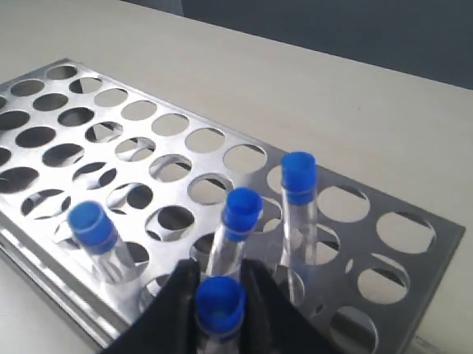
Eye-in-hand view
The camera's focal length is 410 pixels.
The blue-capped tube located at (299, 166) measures 1.1 centimetres across.
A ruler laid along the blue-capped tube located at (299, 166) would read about 5.1 centimetres.
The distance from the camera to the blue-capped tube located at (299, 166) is 13.3 centimetres.
